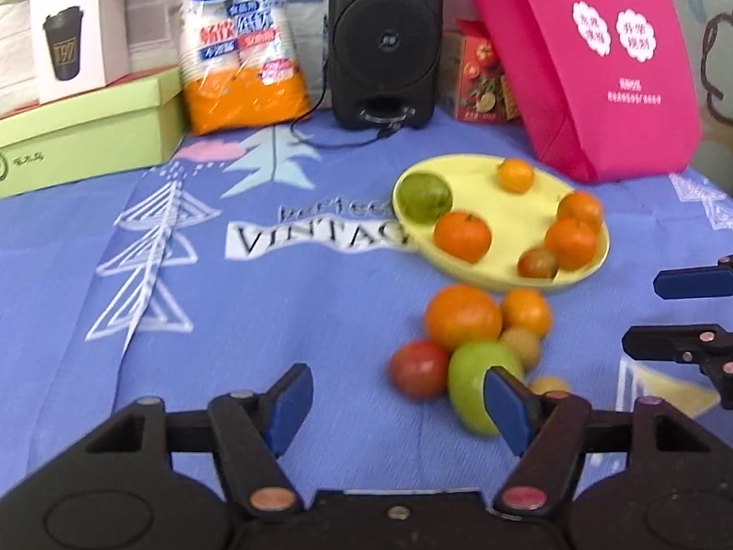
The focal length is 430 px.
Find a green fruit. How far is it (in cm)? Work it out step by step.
Position in the image: (425, 197)
Endpoints: (403, 217), (442, 178)
Size in pixels = √((442 − 403)² + (217 − 178)²) = 55 px
Real size ≈ 4.3 cm
Distance from the camera = focal length × real size ÷ size in pixels = 430 × 4.3 ÷ 55 = 33.6 cm
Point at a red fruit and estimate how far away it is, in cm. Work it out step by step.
Position in the image: (418, 369)
Endpoints: (414, 400), (421, 339)
Size in pixels = √((421 − 414)² + (400 − 339)²) = 61 px
Real size ≈ 3.1 cm
Distance from the camera = focal length × real size ÷ size in pixels = 430 × 3.1 ÷ 61 = 21.9 cm
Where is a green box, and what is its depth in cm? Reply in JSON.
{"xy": [71, 144], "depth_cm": 34.3}
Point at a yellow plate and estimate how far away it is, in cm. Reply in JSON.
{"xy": [484, 172], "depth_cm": 41.1}
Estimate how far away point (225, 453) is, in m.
0.071
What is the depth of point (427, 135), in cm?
47.8
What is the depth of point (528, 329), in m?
0.238
